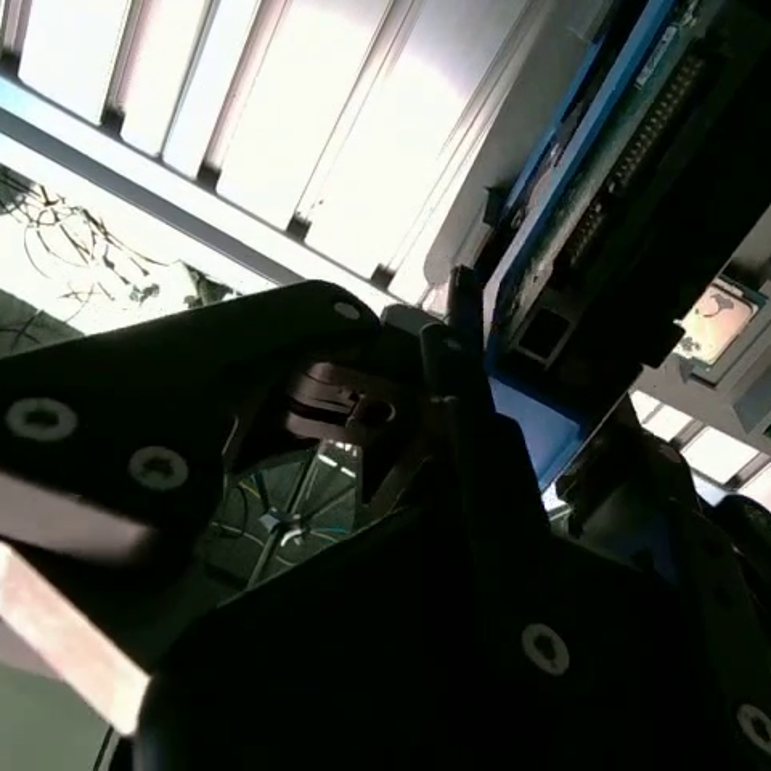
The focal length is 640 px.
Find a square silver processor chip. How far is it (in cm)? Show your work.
Pixel: (715, 322)
Edge pixels: (687, 358), (740, 289)
Size in pixels = √((740 − 687)² + (358 − 289)²) = 87 px
Real size ≈ 3.4 cm
Distance = focal length × real size / size in pixels = 640 × 3.4 / 87 = 25.0 cm
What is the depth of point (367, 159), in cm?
24.5
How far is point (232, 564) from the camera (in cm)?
163.8
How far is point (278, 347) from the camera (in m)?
0.093
